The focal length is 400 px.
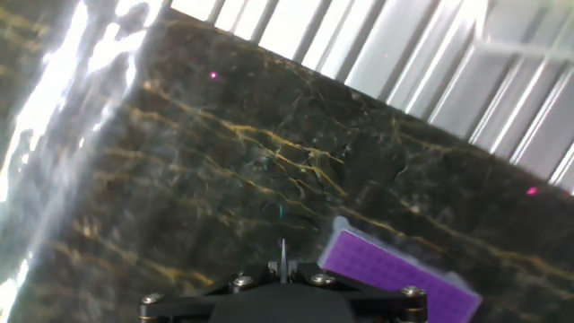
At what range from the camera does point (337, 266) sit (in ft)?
1.024

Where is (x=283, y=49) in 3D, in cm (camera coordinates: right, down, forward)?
(-0.5, -9.0, 33.8)

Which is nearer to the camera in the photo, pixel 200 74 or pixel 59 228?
pixel 200 74

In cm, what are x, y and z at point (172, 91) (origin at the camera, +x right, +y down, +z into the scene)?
(-9.9, -5.6, 34.5)

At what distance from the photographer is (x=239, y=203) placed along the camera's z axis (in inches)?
13.95

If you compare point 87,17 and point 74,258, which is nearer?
point 87,17

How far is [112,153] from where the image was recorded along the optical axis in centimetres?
35.4

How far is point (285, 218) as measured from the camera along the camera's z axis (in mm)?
354

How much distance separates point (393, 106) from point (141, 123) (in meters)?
0.215

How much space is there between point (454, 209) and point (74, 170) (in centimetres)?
33.0

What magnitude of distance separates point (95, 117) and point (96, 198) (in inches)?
2.80

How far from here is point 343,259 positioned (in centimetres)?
31.1

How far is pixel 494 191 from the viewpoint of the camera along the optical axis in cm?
34.3

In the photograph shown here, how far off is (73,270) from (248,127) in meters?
0.207

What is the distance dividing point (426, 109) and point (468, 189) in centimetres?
7.7

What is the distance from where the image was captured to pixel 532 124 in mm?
336

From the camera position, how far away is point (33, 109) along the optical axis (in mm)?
352

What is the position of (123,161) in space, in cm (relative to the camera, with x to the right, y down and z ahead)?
(-14.5, 0.3, 35.4)

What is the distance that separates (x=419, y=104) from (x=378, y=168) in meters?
0.063

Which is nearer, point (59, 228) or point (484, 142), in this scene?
point (484, 142)

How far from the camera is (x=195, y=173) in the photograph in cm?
35.3
